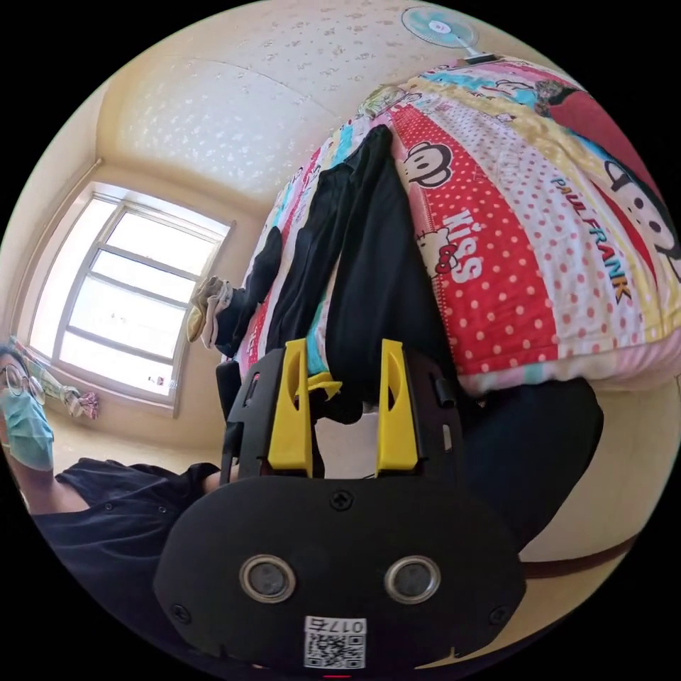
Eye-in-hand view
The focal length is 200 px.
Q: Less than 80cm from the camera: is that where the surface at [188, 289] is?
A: No.
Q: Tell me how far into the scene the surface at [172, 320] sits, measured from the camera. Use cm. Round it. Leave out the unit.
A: 125
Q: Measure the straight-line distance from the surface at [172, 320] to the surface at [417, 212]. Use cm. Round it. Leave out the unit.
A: 177
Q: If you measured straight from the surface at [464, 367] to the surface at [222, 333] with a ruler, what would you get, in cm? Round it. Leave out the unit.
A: 78
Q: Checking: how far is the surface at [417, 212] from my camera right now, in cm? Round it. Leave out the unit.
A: 22
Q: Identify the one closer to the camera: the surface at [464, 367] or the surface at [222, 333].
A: surface at [464, 367]
